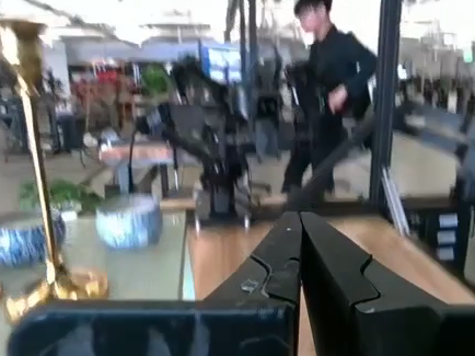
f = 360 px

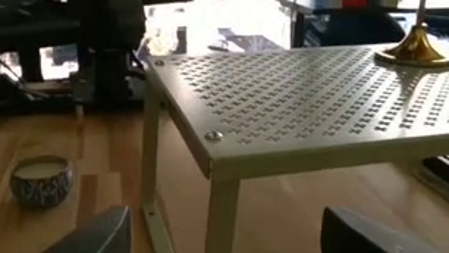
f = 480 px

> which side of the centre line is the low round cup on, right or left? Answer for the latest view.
left
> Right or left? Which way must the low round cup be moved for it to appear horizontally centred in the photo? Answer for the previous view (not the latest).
right
